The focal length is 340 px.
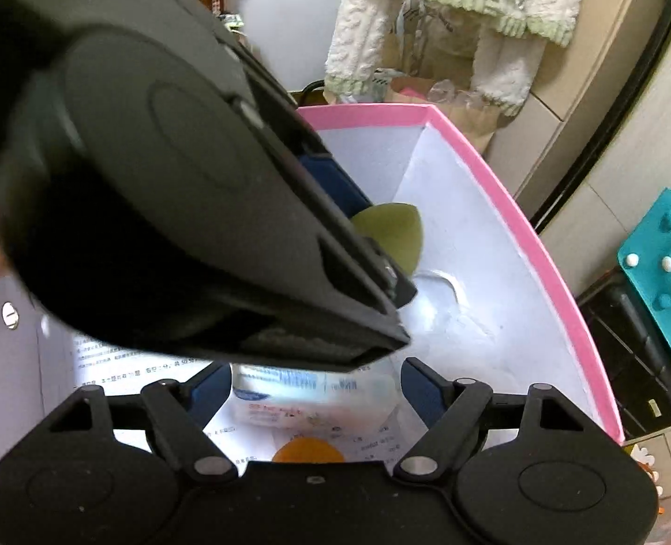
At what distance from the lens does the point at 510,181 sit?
1.02m

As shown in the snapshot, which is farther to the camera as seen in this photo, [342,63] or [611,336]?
[342,63]

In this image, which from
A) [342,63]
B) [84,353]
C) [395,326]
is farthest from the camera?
[342,63]

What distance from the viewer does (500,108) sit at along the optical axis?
87.4 cm

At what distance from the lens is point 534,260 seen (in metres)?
0.15

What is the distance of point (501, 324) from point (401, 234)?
3.25 inches

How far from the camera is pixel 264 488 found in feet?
0.16

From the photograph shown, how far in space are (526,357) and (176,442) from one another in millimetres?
164

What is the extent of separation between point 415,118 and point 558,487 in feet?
0.66

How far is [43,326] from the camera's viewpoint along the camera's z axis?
18.1 cm

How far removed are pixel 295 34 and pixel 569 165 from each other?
1.08 m

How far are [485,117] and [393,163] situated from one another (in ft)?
2.67

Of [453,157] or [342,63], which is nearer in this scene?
[453,157]

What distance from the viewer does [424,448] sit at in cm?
6.2

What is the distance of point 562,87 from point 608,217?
38.5 cm

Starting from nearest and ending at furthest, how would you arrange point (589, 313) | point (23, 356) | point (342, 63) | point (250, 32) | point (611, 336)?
point (23, 356) → point (611, 336) → point (589, 313) → point (342, 63) → point (250, 32)

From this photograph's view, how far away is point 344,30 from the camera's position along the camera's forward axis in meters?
0.65

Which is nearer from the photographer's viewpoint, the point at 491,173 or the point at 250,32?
the point at 491,173

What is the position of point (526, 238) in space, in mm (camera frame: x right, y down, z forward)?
(94, -17, 154)

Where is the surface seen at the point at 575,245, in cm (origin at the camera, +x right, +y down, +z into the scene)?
(63.6, -7.8, 76.6)

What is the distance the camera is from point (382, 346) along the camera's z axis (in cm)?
8.0

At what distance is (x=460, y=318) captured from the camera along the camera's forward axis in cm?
19.9

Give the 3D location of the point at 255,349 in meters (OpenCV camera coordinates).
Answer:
(-0.012, 0.012, 0.052)
